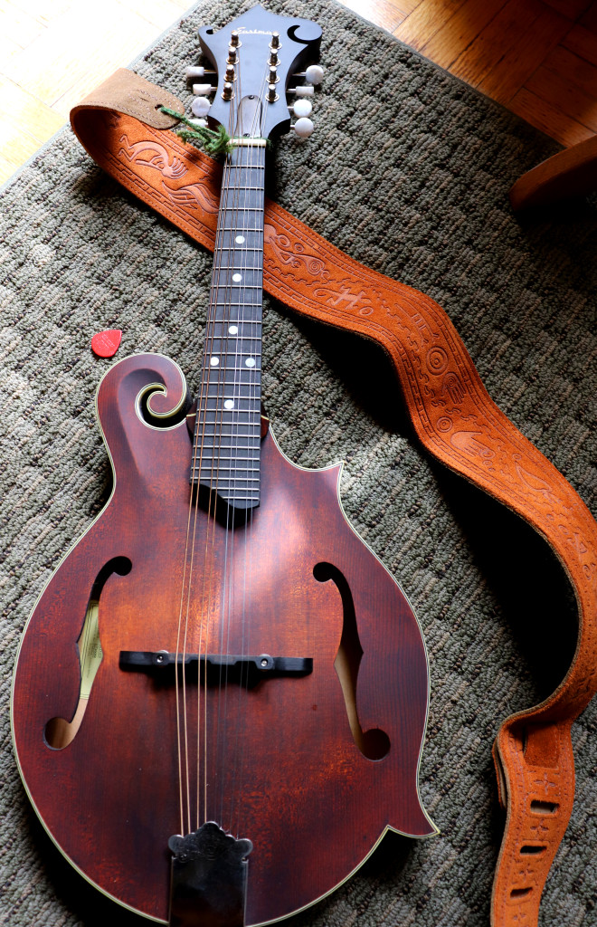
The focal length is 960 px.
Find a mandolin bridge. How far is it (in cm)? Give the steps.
Pixel: (214, 664)
Edges: (118, 661), (311, 668)
Apparent size = √((311 - 118)² + (668 - 661)²) = 193 px
Physical size ≈ 11.3 cm
Distance from the camera = focal length × physical size / apparent size = 960 × 11.3 / 193 = 56.2 cm
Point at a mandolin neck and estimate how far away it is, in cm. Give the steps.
Pixel: (234, 339)
Edges: (226, 501), (248, 139)
Apparent size = √((248 - 226)² + (501 - 139)²) = 363 px
Physical size ≈ 23.3 cm
Distance from the camera = focal length × physical size / apparent size = 960 × 23.3 / 363 = 61.6 cm
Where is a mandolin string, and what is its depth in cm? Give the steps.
Pixel: (254, 414)
Edges: (238, 831), (266, 69)
Apparent size = √((266 - 238)² + (831 - 69)²) = 763 px
Physical size ≈ 49.6 cm
Distance from the camera = focal length × physical size / apparent size = 960 × 49.6 / 763 = 62.4 cm
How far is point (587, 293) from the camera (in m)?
0.71
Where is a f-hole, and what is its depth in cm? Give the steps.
Pixel: (350, 666)
Edges: (329, 565), (372, 759)
Apparent size = √((372 - 329)² + (759 - 565)²) = 199 px
Physical size ≈ 12.1 cm
Distance from the camera = focal length × physical size / apparent size = 960 × 12.1 / 199 = 58.4 cm
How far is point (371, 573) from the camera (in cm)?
59.3
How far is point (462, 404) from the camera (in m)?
0.69
